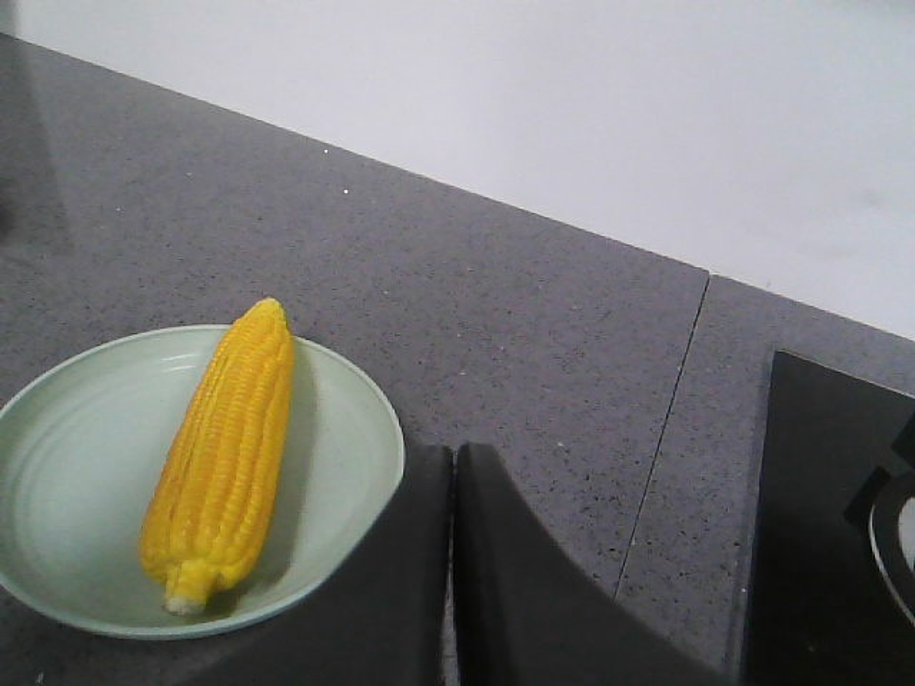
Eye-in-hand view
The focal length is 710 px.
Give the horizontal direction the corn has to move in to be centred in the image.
right
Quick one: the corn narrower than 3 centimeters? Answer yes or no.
no
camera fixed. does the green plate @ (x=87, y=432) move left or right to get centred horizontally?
right
